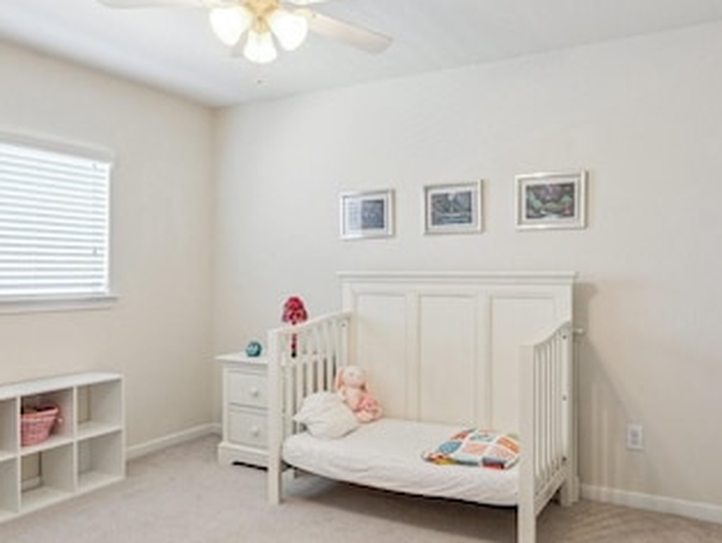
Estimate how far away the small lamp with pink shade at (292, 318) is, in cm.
376.4
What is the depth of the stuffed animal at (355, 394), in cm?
352.3
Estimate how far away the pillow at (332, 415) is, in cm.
324.8
